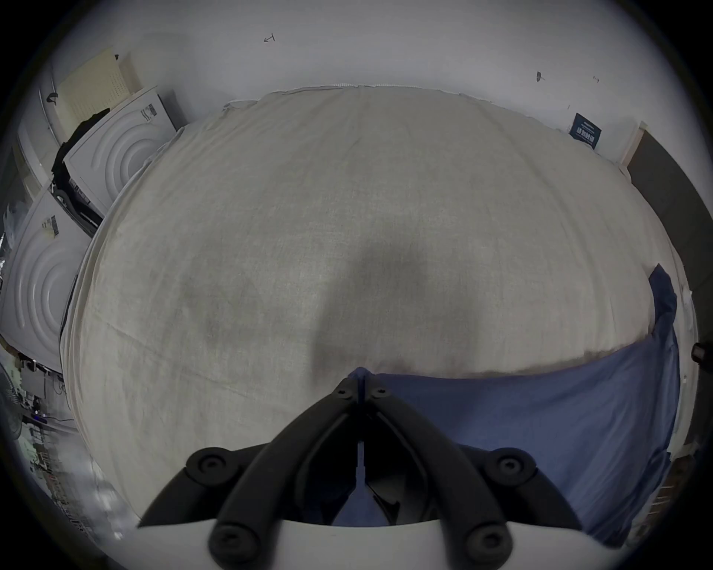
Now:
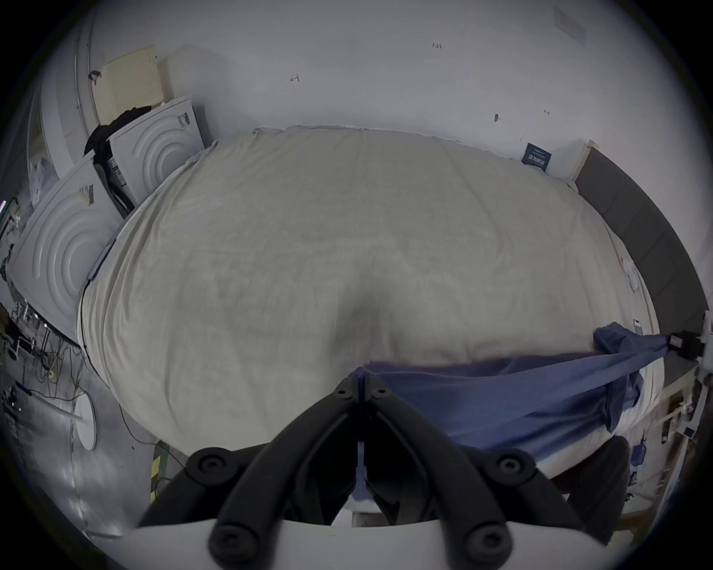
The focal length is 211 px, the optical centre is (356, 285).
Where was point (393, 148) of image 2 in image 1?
[405, 106]
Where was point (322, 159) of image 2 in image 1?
[287, 131]
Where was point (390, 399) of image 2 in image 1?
on the gripper
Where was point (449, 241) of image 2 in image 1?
[529, 330]
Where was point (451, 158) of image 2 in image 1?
[494, 122]
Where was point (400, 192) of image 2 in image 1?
[422, 185]
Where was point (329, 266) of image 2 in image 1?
[249, 417]
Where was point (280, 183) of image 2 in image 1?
[211, 187]
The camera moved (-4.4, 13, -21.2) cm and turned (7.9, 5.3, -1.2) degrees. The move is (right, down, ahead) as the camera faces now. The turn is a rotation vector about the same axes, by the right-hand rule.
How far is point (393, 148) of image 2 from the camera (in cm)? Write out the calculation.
In image 1: (405, 106)
Lens distortion: too large to triangulate
Depth by eye ≈ 59.1 cm
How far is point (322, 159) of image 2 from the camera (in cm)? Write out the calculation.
In image 1: (287, 131)
Lens distortion: too large to triangulate
Depth by eye ≈ 52.2 cm
